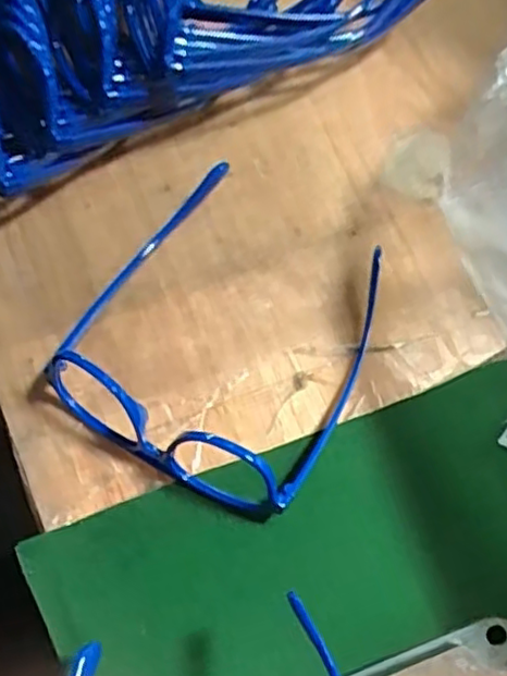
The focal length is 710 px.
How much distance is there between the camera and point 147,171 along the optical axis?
38.7 centimetres

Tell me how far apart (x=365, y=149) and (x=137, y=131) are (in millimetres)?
112

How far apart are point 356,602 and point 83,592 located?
0.120 m

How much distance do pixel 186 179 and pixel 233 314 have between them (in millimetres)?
74

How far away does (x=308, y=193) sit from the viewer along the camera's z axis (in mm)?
380

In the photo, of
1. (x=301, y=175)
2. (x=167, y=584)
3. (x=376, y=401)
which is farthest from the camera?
(x=301, y=175)

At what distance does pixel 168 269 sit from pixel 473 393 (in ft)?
0.518

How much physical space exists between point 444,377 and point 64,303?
18.6 cm

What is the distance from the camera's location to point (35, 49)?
1.184 feet

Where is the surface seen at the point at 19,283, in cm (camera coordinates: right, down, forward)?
(-11.3, -2.3, 36.3)

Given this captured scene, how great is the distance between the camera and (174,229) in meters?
0.371

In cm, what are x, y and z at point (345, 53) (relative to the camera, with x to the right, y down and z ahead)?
(4.6, -13.6, 40.5)

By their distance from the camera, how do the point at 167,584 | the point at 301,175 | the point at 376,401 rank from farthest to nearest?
1. the point at 301,175
2. the point at 376,401
3. the point at 167,584

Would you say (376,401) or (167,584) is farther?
(376,401)

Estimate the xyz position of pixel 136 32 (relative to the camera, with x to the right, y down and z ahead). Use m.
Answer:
(-0.053, -0.133, 0.370)

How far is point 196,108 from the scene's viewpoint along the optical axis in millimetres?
391

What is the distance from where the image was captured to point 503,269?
0.274 metres

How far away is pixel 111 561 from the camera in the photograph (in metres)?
0.304

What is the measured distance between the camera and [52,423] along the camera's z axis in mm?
335

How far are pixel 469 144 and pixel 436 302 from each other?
0.249 feet

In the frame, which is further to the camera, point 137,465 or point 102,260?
point 102,260

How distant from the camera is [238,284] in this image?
1.177 ft

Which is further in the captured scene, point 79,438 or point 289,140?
point 289,140
